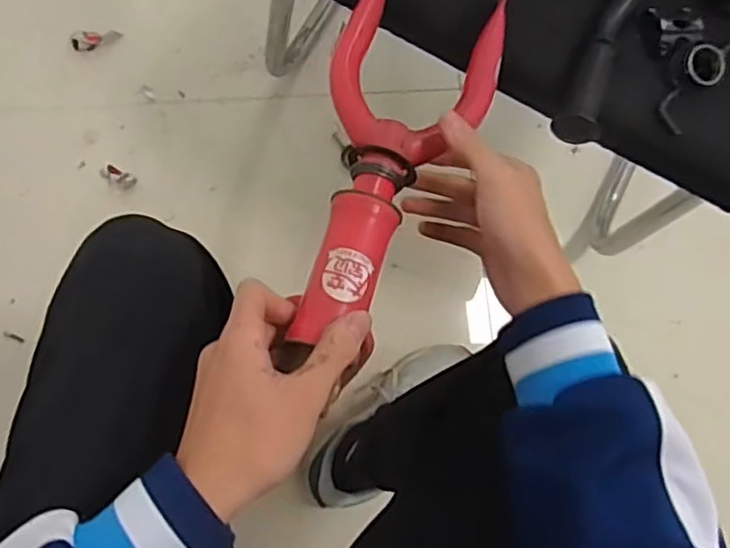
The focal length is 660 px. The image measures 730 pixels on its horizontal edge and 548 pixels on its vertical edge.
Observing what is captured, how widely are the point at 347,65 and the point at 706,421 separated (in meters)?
0.83

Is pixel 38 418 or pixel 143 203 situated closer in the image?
pixel 38 418

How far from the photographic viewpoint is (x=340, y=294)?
1.312 feet

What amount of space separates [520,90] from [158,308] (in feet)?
1.08

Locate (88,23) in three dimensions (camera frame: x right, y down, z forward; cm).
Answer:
(-42.4, -38.5, 96.1)

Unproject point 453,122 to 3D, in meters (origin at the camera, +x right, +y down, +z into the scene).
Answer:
(0.056, -0.100, 0.428)

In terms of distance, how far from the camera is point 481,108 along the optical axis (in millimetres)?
480

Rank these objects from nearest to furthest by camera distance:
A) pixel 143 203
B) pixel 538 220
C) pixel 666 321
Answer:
pixel 538 220 → pixel 143 203 → pixel 666 321

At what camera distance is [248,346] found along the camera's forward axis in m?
0.36

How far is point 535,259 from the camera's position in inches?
15.91

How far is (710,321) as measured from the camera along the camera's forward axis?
103.9 centimetres

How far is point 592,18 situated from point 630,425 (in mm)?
359

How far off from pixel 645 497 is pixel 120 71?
89.8cm

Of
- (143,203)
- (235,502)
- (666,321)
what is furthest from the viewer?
(666,321)

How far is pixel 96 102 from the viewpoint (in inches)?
37.29

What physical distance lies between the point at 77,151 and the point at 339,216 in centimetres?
67.1

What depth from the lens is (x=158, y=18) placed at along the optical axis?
38.65 inches

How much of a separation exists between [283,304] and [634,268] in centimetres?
76.8

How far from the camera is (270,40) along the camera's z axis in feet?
2.73

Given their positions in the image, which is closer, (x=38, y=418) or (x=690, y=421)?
(x=38, y=418)

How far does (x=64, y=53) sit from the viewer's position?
94.9 cm

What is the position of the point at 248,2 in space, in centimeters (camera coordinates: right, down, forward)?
(-18.2, -42.4, 98.6)
